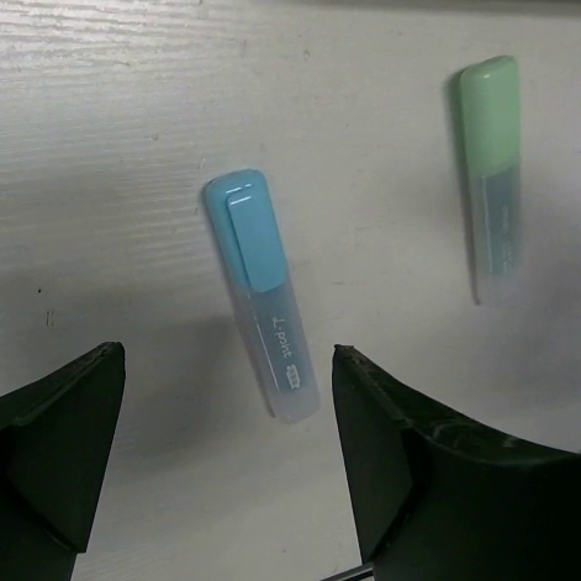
### How much is the width of the blue marker at <237, 196>?
0.9 inches.

### The green marker at <490, 83>: how wide?
0.8 inches.

### What's the camera depth reading for the green marker at <490, 83>?
7.6 inches.

